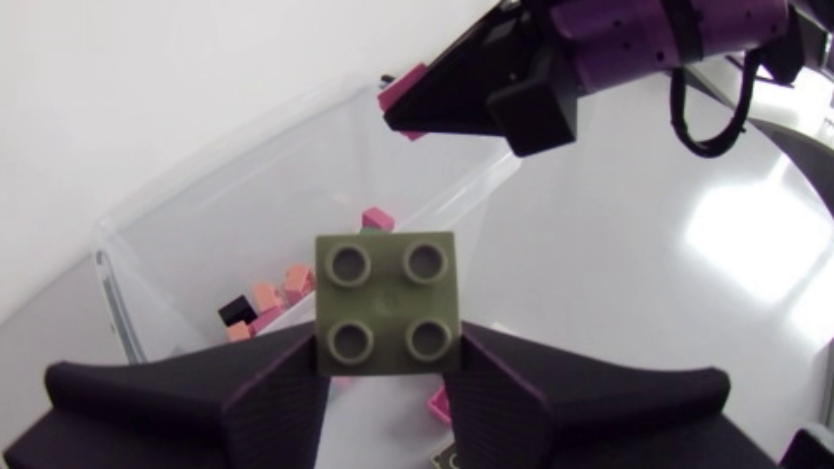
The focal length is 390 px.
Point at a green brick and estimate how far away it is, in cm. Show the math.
Pixel: (388, 302)
Opposite edges: (388, 233), (388, 375)
Apparent size = 375 - 233 = 142 px
Actual size ~ 2.9 cm
Depth = focal length * actual size / apparent size = 390 * 2.9 / 142 = 8.0 cm
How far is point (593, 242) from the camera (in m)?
0.406
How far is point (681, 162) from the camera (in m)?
0.491
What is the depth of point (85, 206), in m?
0.443
